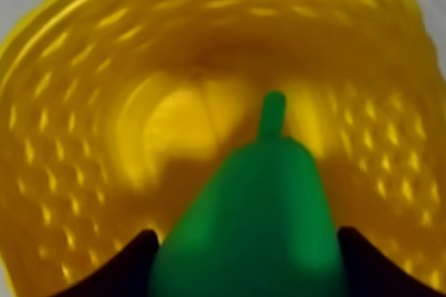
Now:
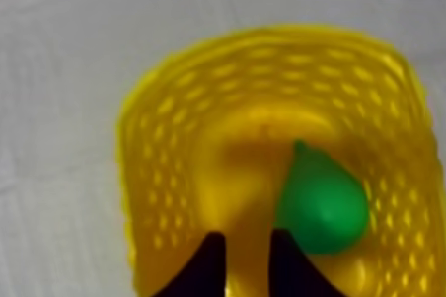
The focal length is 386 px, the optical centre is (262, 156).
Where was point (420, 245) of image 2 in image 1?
[427, 224]
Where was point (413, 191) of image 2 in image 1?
[413, 151]
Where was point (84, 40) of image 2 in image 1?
out of view
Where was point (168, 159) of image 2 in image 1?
[67, 147]
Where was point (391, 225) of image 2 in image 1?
[382, 191]
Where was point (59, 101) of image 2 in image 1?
out of view
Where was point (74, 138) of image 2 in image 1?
out of view
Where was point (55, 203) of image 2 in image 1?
out of view
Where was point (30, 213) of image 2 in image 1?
out of view
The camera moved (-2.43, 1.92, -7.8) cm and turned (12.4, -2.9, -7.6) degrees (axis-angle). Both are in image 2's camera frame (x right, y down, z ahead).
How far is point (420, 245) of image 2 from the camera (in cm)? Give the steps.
Same point in image 1: (427, 224)
Lens distortion: too large to triangulate
Depth ≈ 22.7 cm
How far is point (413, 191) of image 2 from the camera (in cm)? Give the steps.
Same point in image 1: (413, 151)
Lens distortion: too large to triangulate
Depth ≈ 23.3 cm
